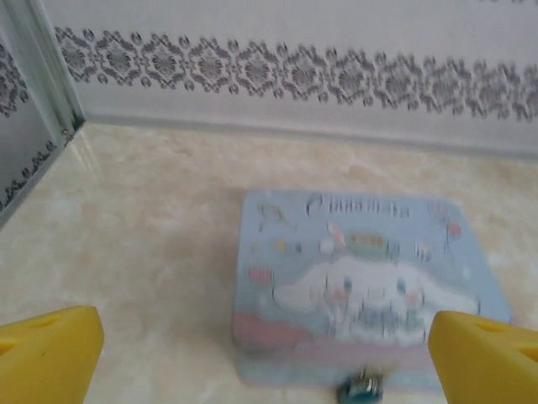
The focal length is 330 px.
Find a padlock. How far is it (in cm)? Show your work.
Position in the image: (363, 389)
Endpoints: (339, 386), (382, 386)
Size in pixels = 382 − 339 = 43 px
Physical size ≈ 3.1 cm
Distance from the camera = focal length × physical size / size in pixels = 330 × 3.1 / 43 = 23.8 cm
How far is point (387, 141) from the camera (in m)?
0.457
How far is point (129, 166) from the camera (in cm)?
39.2
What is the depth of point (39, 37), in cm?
39.9
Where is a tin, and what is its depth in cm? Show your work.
Position in the image: (361, 286)
Endpoints: (234, 292), (509, 307)
Size in pixels = √((509 − 234)² + (307 − 292)²) = 275 px
Physical size ≈ 17.5 cm
Distance from the camera = focal length × physical size / size in pixels = 330 × 17.5 / 275 = 21.0 cm
